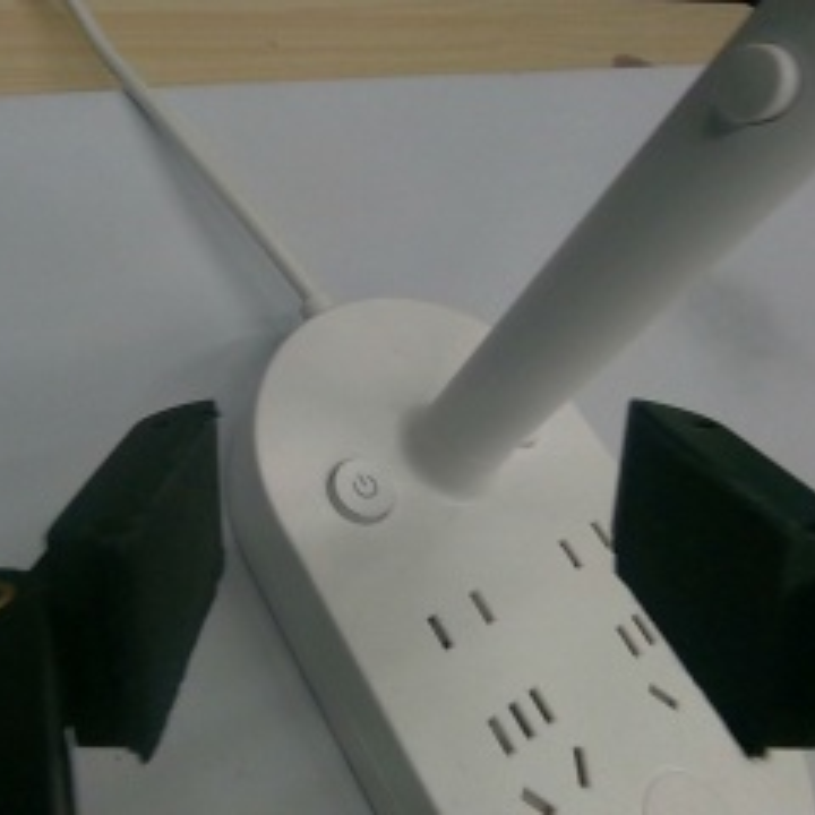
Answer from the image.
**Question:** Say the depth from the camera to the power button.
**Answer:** 17.1 cm

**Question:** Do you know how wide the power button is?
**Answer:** 1.3 cm

